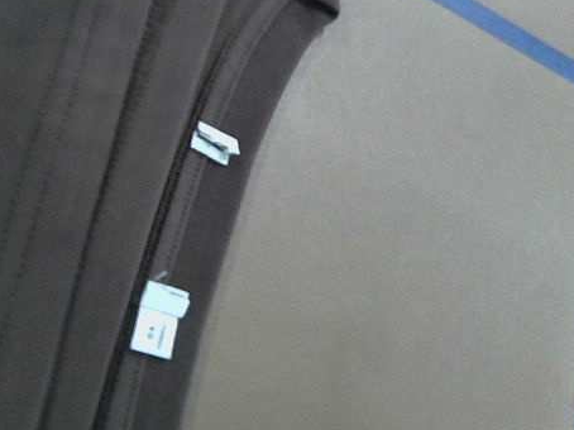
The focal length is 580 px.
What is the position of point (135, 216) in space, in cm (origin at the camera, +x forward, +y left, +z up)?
(16.1, 4.2, -0.1)

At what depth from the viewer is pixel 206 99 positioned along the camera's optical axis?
0.179 m

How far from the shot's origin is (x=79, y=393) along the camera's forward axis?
0.150 meters

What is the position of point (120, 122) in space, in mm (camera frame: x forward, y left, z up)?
(165, 48, 27)

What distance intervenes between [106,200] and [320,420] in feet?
0.307

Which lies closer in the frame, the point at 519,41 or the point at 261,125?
the point at 261,125

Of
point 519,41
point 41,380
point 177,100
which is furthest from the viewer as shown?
point 519,41

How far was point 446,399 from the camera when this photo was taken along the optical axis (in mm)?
204

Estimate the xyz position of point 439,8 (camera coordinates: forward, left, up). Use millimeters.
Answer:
(227, -59, 80)

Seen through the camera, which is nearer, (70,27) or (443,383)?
(70,27)

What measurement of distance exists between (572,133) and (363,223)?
0.111 meters

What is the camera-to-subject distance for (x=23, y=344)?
0.147 m

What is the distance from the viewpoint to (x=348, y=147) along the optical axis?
20.1cm

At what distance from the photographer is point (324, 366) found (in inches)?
7.33

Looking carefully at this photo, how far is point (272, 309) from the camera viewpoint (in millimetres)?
181

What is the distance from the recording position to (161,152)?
166 millimetres

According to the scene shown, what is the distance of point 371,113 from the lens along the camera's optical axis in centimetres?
20.7

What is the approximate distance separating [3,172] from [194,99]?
0.193ft

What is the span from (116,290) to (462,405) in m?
0.126

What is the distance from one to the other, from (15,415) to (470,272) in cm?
15.5

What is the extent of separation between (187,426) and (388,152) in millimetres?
113

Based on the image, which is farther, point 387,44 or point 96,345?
point 387,44

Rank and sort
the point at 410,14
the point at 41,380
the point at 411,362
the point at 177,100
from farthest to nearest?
the point at 410,14
the point at 411,362
the point at 177,100
the point at 41,380
